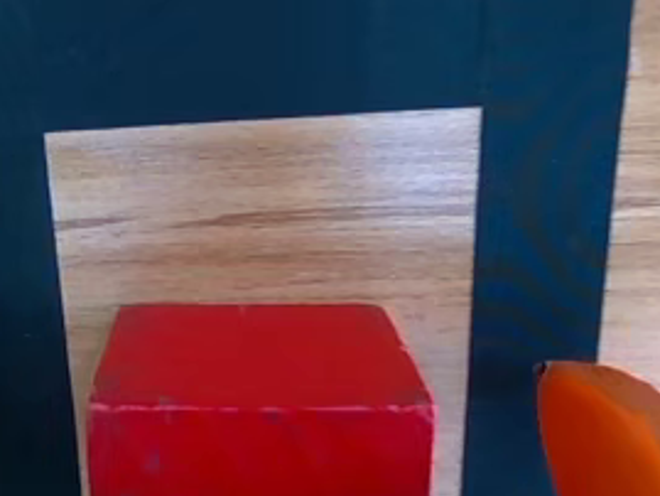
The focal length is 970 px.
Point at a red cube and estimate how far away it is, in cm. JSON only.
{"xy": [263, 467], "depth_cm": 11.8}
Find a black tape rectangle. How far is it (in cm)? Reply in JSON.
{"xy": [263, 38], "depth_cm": 13.4}
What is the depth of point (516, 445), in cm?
15.3
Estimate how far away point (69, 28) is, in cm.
13.4
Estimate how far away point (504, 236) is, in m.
0.142
